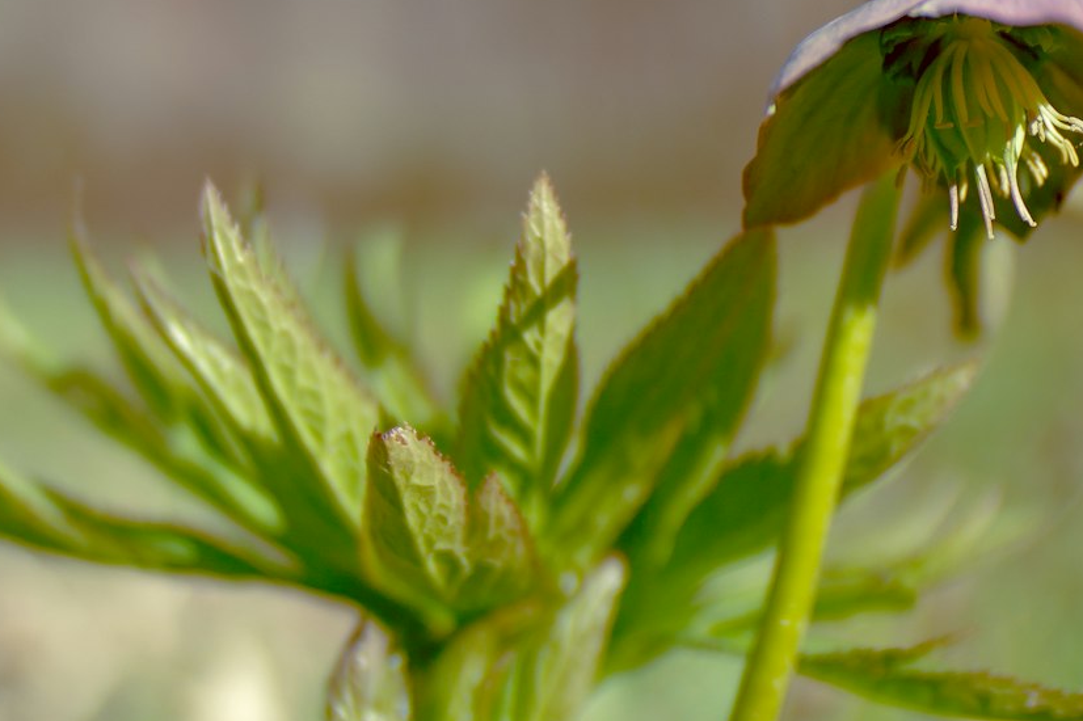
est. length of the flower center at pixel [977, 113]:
0.023 m
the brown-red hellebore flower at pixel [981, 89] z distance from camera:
0.206 m
